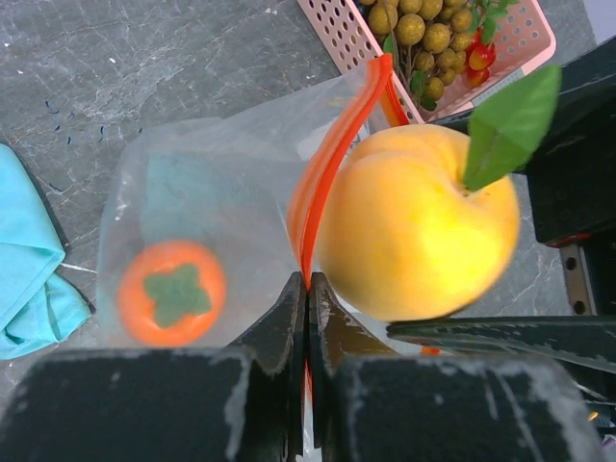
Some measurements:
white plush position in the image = can't see any white plush
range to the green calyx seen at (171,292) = 324 millimeters
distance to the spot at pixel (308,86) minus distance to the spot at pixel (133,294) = 75 millimeters
